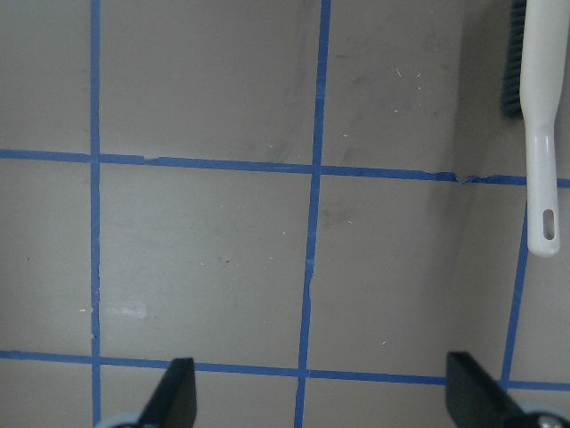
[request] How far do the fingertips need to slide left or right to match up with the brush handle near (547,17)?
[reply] Right: 225 millimetres
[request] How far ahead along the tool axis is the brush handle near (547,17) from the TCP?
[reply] 242 millimetres
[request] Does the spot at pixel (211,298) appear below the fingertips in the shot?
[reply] No
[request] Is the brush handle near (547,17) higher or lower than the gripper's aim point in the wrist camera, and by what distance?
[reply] Up: 216 millimetres
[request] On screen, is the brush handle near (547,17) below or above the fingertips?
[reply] Above
